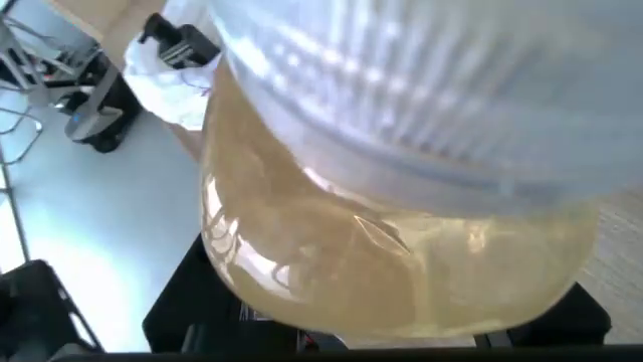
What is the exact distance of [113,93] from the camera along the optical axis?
156.2 centimetres

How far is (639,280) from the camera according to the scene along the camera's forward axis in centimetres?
23.3

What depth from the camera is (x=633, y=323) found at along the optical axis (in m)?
0.228

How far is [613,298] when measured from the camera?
0.235m

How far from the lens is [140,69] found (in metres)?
0.524

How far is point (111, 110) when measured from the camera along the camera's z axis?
1588 mm

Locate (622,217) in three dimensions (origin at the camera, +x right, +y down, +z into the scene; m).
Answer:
(0.232, 0.030, 0.249)

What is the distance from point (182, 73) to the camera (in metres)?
0.455

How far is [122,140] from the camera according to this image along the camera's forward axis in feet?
5.622

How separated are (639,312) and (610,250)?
0.141 feet

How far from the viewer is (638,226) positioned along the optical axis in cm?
24.3

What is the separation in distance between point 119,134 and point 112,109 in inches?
5.45

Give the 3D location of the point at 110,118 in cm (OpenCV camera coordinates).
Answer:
(-103.7, -30.1, 160.5)

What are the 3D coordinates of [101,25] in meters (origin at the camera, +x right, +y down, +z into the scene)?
(-0.532, -0.375, 0.793)
